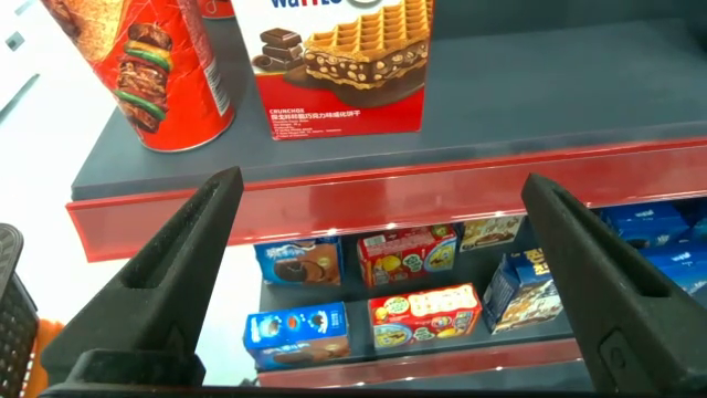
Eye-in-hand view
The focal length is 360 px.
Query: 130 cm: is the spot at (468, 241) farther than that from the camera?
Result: No.
